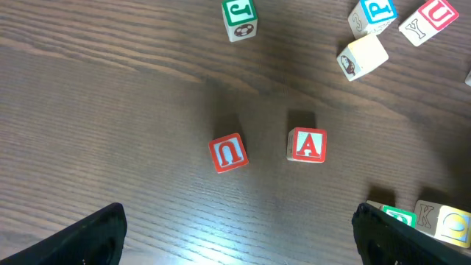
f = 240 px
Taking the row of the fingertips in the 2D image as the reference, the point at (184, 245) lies below it.
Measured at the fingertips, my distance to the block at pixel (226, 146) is 12.5 cm.
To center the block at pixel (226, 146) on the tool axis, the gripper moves 0.9 cm to the left and 3.5 cm down.
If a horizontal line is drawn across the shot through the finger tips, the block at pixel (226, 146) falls above it.
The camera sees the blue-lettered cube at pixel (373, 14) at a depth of 23.3 cm.
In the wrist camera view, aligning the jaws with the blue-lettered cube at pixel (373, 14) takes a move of 13.4 cm to the right and 7.4 cm up.
